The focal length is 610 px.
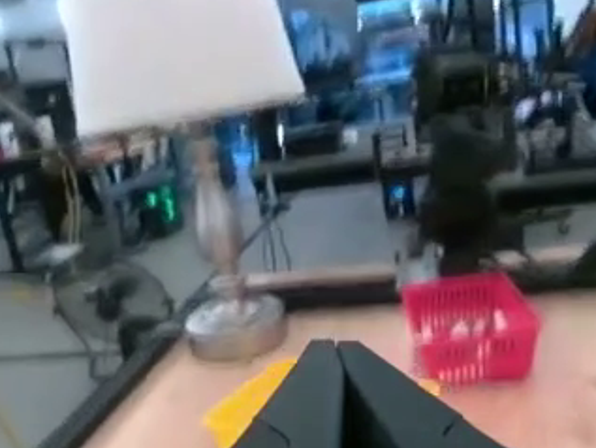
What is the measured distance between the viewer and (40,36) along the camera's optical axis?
5.169m

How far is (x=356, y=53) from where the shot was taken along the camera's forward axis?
1.599 metres

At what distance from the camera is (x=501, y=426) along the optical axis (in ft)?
1.632

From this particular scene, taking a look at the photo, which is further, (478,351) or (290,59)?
(290,59)

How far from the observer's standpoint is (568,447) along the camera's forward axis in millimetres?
458

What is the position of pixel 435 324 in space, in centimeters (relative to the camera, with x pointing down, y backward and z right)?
(11.0, -66.3, 14.8)

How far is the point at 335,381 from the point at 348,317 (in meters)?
0.697

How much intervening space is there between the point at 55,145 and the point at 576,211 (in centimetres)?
368.5

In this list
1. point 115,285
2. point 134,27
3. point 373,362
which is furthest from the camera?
point 115,285

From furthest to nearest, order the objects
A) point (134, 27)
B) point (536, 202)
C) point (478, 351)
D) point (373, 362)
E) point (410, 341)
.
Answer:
point (536, 202) > point (410, 341) > point (134, 27) > point (478, 351) > point (373, 362)

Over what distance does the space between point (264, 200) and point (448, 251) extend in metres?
0.613

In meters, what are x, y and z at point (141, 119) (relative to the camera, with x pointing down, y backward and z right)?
(-0.104, -0.608, -0.156)

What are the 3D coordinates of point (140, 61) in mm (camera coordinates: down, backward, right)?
(-162, -611, -158)

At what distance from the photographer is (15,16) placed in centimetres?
510.2

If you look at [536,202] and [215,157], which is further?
[536,202]

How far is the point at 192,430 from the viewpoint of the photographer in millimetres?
562

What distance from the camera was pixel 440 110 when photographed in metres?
0.597

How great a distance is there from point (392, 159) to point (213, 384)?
0.301 meters

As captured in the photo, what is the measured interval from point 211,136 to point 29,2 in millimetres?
5234

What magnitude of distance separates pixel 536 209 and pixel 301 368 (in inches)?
42.20

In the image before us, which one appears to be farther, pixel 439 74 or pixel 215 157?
pixel 215 157

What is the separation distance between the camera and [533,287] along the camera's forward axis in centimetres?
76.2

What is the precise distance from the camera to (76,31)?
2.060 ft
